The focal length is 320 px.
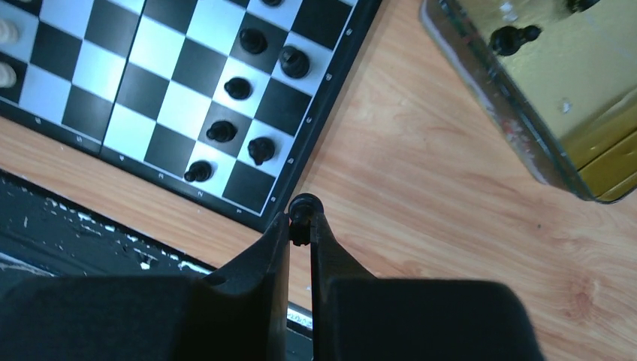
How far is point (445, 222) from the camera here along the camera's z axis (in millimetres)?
256

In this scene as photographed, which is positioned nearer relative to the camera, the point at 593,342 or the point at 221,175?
the point at 221,175

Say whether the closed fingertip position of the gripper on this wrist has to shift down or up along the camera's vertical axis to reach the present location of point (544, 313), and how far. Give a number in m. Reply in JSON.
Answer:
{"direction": "down", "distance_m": 0.094}

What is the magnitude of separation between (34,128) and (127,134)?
0.070 m

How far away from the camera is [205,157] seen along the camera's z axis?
0.769ft

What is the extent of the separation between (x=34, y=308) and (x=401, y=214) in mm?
245

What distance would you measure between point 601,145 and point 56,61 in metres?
0.395

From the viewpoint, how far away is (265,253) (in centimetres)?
9.5

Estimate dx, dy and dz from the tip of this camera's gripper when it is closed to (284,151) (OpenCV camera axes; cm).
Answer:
(-1.6, -3.9, 8.2)

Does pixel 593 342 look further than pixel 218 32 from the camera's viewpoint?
Yes

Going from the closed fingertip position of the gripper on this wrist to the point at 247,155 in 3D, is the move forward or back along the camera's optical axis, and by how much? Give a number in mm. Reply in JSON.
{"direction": "forward", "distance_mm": 84}

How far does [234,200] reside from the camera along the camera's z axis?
0.241 m

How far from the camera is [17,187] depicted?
262 millimetres

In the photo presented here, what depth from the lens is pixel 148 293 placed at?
0.032 m

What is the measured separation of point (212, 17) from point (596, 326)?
388 mm

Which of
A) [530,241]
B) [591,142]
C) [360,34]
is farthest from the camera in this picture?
[530,241]

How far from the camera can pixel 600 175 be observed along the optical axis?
0.219 metres

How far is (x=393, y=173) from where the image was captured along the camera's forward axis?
0.249 metres

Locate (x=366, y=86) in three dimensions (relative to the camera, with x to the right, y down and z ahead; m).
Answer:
(0.037, -0.067, 0.236)

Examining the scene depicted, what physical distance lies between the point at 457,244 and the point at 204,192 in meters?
0.203

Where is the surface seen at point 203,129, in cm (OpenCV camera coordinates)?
(-8.0, -3.5, 23.0)

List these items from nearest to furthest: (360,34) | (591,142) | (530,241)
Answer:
1. (360,34)
2. (591,142)
3. (530,241)

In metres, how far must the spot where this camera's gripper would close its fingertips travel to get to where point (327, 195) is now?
0.107

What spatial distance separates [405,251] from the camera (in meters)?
0.262

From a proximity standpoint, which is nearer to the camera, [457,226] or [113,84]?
[113,84]

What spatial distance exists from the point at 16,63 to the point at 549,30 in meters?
0.371

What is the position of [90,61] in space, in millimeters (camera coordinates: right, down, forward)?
(-157, -81, 222)
